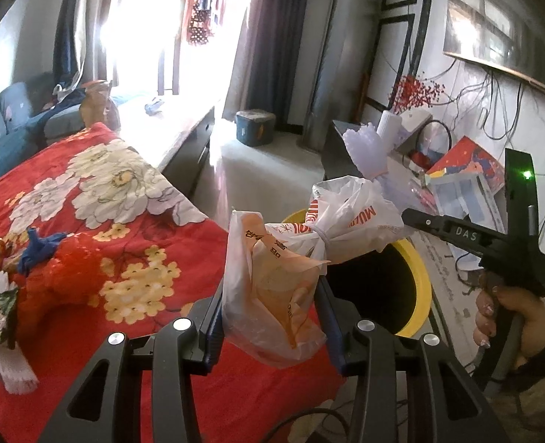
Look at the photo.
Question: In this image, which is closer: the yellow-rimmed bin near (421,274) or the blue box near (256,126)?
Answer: yellow-rimmed bin

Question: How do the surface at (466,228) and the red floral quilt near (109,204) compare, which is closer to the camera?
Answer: surface at (466,228)

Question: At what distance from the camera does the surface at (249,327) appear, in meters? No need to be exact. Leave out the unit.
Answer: 0.09

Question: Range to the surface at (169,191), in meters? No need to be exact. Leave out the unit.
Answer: 0.28

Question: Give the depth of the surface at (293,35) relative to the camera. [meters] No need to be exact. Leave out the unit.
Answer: 1.44

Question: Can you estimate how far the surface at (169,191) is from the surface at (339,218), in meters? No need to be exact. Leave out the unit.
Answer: 0.23

